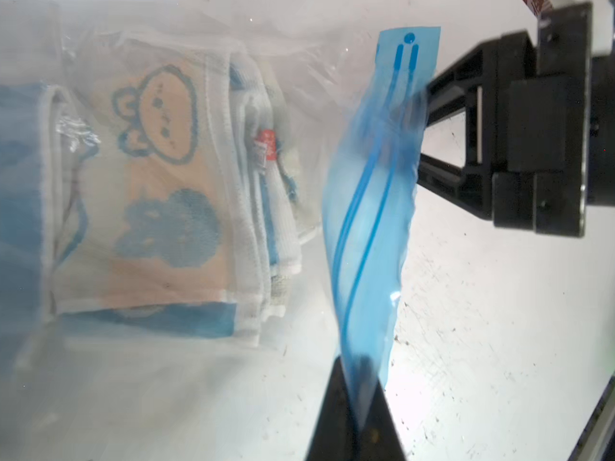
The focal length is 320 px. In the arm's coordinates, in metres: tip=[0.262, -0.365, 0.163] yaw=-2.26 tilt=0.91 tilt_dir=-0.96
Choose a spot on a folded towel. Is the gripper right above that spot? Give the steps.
Folded towel: at (162, 207)
Spot straight below the gripper: (282, 348)
Error right in the picture: about -0.091 m
Error up in the picture: about 0.086 m
Picture right, in the arm's axes = (cos(yaw), sin(yaw)) = (cos(-2.26), sin(-2.26)) = (-0.636, -0.772)
Picture up, in the arm's axes = (-sin(yaw), cos(yaw)) = (0.772, -0.636)
Move = error right * picture right + error up * picture up = -0.091 * (-0.636, -0.772) + 0.086 * (0.772, -0.636) = (0.124, 0.016) m
New position = tip + move = (0.262, -0.365) + (0.124, 0.016) = (0.386, -0.349) m
Length of the move = sqrt(0.124^2 + 0.016^2) = 0.125 m
Lined up (within 0.02 m)? 0.125 >= 0.02, so no
